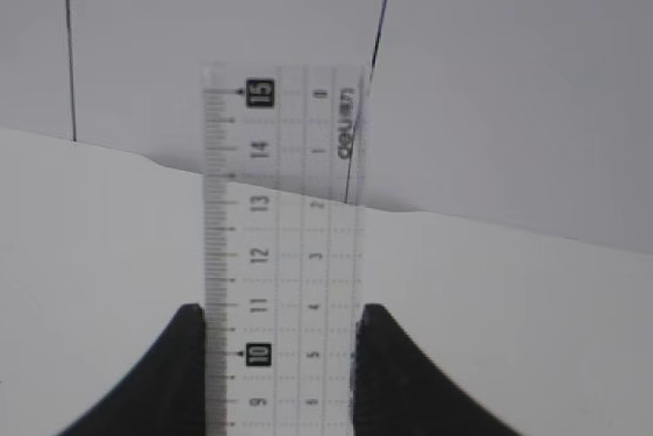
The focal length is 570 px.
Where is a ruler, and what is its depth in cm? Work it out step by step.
Location: (282, 141)
Edge pixels: (206, 283), (359, 283)
Size in pixels = 359 − 206 = 153 px
Actual size ≈ 3.1 cm
Distance = focal length × actual size ÷ size in pixels = 570 × 3.1 ÷ 153 = 11.5 cm
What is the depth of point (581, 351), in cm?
49.8
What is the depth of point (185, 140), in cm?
78.3
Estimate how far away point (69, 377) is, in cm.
41.8
